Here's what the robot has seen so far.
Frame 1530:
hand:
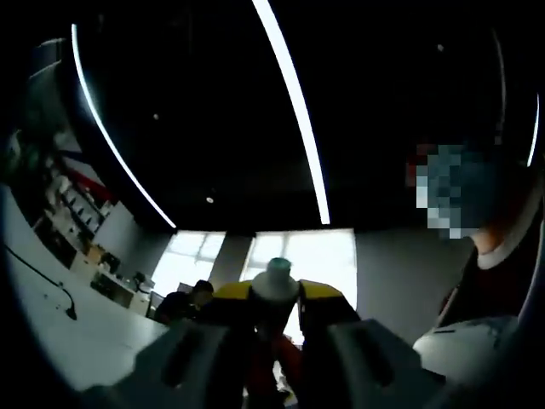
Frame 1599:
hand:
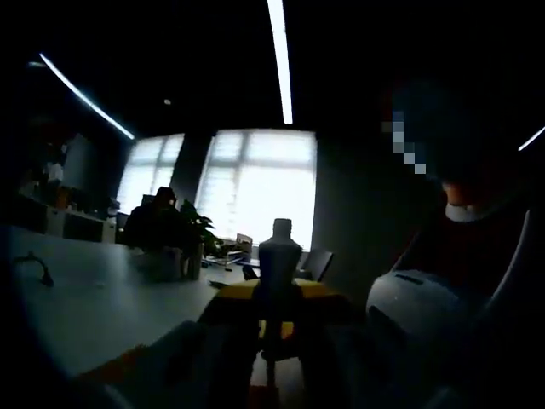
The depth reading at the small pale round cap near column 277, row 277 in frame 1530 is 0.1 m.
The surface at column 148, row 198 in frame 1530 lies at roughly 3.2 m from the camera.
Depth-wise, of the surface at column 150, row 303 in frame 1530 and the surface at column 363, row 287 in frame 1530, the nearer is the surface at column 150, row 303 in frame 1530.
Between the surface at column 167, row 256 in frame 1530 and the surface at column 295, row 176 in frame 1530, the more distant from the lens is the surface at column 167, row 256 in frame 1530.
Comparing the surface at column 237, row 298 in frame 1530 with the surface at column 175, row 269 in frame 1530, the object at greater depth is the surface at column 175, row 269 in frame 1530.
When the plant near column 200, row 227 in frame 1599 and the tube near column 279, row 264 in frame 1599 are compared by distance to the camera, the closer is the tube.
